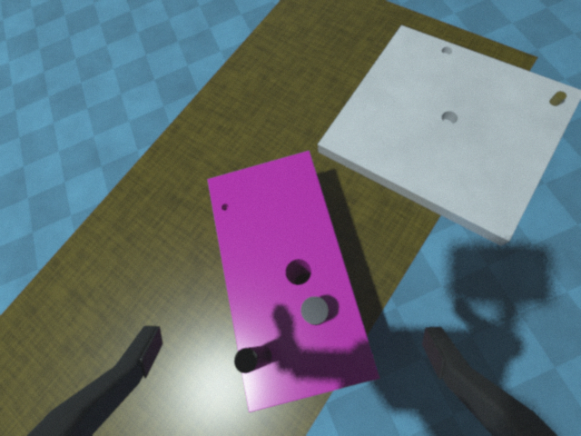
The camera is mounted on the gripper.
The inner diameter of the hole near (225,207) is 0.6 centimetres.
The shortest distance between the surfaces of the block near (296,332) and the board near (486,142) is 3.2 centimetres.
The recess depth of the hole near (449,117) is 1.3 centimetres.
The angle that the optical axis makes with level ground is 69°.
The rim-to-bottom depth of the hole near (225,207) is 0.7 centimetres.
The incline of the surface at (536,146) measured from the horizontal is 0°.
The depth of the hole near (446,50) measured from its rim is 0.8 centimetres.
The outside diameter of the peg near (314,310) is 1.8 centimetres.
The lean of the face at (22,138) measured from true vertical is 90°.
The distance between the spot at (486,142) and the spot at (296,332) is 24.6 centimetres.
